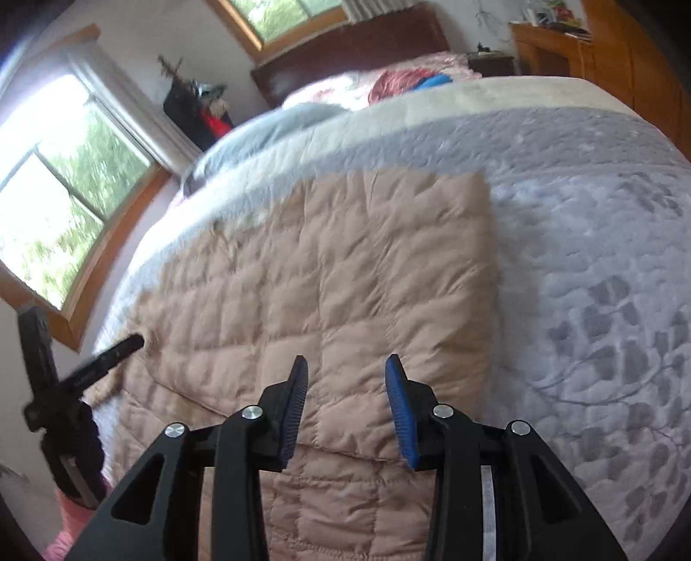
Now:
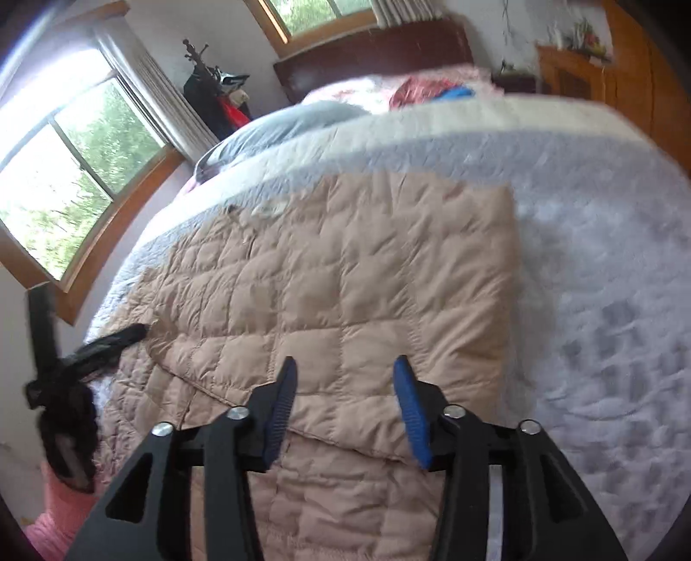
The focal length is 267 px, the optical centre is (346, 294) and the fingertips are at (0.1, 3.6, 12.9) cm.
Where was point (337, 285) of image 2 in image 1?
[317, 289]
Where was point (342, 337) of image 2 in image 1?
[321, 341]
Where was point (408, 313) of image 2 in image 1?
[382, 310]
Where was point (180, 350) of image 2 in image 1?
[177, 367]
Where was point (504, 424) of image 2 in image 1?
[493, 424]
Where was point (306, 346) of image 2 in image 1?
[289, 353]
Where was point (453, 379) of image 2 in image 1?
[435, 375]
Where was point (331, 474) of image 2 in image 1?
[322, 476]
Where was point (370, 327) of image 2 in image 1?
[347, 328]
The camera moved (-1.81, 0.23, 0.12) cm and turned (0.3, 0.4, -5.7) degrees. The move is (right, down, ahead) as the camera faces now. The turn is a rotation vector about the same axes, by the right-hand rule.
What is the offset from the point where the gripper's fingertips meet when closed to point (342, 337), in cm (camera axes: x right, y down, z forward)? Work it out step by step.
Match in image 1: (321, 341)
Lens distortion: small
Without the rotation = (321, 341) rotated by (-0.3, -0.4, 5.7) degrees = (314, 340)
Parallax in x = 314 - 342 = -28 px
Pixels from centre = 314 - 346 = -32 px
Depth = (focal length * move right - pixels from centre * move ahead) / parallax = (267 * (-1.81) - (-32) * 0.12) / (-28) = (-483.27 - (-3.84)) / (-28) = -479.43 / (-28) = 17.1 cm
Right of the camera = (x - centre x) * depth / focal length = (342 - 346) * 17.1 / 267 = -0.3 cm
Down from the camera = (y - centre y) * depth / focal length = (337 - 294) * 17.1 / 267 = 2.8 cm
From the fingertips = (right, down, depth) - fingertips = (-0.3, 2.8, 17.1) - (0.1, 3.6, 12.9) = (-0.4, -0.8, 4.2) cm
Would the fingertips close on that exact spot? no
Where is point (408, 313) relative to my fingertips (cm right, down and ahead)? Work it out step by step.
Match in image 1: (382, 310)
Lens distortion: small
Without the rotation = (382, 310) rotated by (-0.3, -0.4, 5.7) degrees = (378, 315)
Parallax in x = 378 - 408 = -30 px
Pixels from centre = 378 - 346 = 32 px
Depth = (focal length * move right - pixels from centre * move ahead) / parallax = (267 * (-1.81) - 32 * 0.12) / (-30) = (-483.27 - 3.84) / (-30) = -487.11 / (-30) = 16.2 cm
Right of the camera = (x - centre x) * depth / focal length = (408 - 346) * 16.2 / 267 = 3.8 cm
Down from the camera = (y - centre y) * depth / focal length = (313 - 294) * 16.2 / 267 = 1.2 cm
From the fingertips = (right, down, depth) - fingertips = (3.8, 1.2, 16.2) - (0.1, 3.6, 12.9) = (3.7, -2.4, 3.3) cm
Would the fingertips close on that exact spot? no
